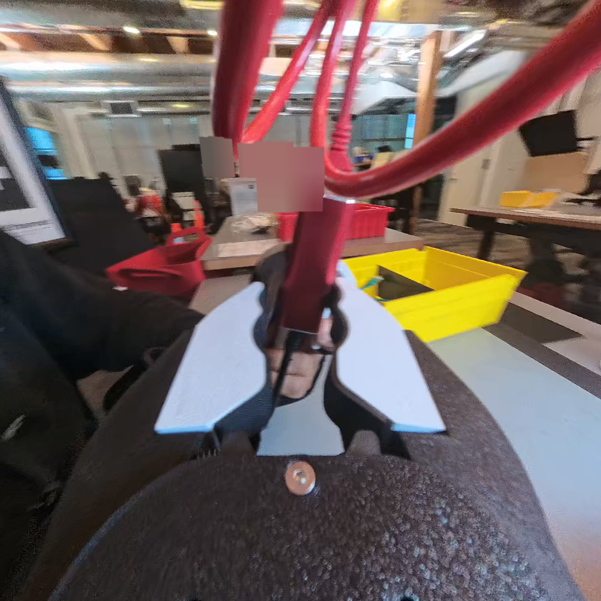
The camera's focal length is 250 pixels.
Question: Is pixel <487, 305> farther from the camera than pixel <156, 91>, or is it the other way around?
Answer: pixel <156, 91>

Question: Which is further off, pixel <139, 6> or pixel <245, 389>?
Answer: pixel <139, 6>

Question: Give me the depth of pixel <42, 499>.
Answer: around 200 millimetres

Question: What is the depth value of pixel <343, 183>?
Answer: around 80 millimetres

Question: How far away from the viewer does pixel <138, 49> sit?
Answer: around 3967 millimetres

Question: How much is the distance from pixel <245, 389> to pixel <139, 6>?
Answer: around 4027 millimetres

